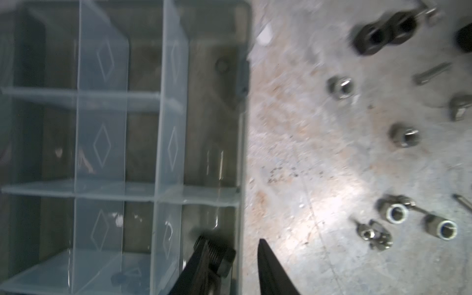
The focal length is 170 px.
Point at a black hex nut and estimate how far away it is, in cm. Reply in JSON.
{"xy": [371, 39], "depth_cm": 15.5}
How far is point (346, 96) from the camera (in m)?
0.169
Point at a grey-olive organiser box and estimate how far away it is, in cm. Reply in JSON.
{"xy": [113, 137], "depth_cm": 16.1}
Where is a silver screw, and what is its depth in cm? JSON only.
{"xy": [421, 78], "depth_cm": 16.3}
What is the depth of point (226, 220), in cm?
17.1
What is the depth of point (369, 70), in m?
0.166
